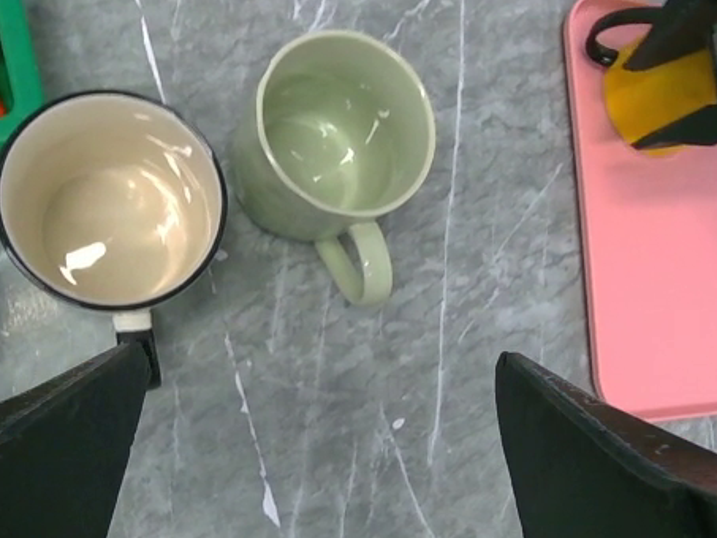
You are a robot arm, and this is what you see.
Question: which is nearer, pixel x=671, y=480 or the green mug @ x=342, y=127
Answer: Pixel x=671, y=480

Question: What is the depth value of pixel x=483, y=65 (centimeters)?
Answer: Roughly 42.4 cm

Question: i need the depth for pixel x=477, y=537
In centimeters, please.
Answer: Roughly 37.5 cm

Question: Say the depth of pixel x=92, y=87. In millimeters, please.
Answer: Roughly 327 mm

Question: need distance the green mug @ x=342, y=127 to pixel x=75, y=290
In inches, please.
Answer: Roughly 6.9 in

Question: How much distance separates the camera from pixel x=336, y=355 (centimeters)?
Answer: Roughly 35.8 cm

